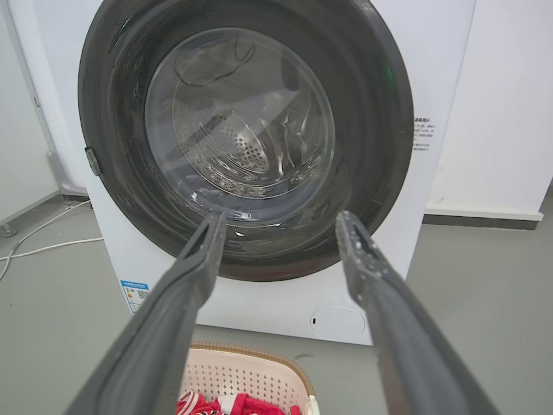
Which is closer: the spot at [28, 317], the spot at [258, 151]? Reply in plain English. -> Checking the spot at [28, 317] against the spot at [258, 151], the one with less depth is the spot at [258, 151].
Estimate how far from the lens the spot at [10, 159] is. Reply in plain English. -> The distance between the lens and the spot at [10, 159] is 1.04 m.
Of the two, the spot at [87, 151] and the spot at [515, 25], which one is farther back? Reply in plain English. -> In terms of distance to the camera, between the spot at [87, 151] and the spot at [515, 25] the larger belongs to the spot at [515, 25].
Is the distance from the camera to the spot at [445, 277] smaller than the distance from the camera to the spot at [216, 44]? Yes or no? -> no
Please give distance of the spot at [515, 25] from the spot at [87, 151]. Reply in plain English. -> The straight-line distance between the spot at [515, 25] and the spot at [87, 151] is 1.11 m.
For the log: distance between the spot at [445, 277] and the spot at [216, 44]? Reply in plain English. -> distance from the spot at [445, 277] to the spot at [216, 44] is roughly 0.87 m
